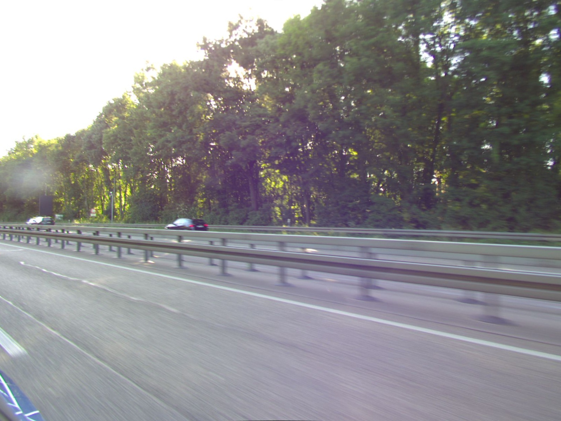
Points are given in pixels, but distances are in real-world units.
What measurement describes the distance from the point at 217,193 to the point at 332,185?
14.2m

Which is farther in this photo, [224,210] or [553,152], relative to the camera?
[224,210]

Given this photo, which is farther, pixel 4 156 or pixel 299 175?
pixel 4 156

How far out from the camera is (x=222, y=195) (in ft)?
123

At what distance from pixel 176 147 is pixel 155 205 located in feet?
56.5

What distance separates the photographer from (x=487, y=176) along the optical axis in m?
20.8

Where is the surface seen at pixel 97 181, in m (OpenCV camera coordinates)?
(-31.97, -4.92, 61.24)

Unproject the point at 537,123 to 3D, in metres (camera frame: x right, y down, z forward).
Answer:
(13.28, -4.37, 18.07)

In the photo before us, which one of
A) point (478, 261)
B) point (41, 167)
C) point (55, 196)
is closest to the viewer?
point (478, 261)

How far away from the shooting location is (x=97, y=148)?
166 ft

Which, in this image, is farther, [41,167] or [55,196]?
[55,196]

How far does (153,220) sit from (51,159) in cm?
3301

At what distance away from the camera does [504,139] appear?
18.9 m

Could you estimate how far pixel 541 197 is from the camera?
63.4 feet

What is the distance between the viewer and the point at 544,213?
1910 cm

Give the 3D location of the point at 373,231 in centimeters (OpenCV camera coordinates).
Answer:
(679, 148, 2541)

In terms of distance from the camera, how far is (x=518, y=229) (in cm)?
1992

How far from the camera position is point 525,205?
1986cm

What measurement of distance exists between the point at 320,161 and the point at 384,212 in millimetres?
6297

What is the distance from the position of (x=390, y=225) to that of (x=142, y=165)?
2932cm

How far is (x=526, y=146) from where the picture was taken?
18975mm

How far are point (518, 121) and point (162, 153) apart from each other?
1112 inches

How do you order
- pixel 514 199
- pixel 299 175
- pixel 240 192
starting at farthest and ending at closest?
pixel 240 192 → pixel 299 175 → pixel 514 199
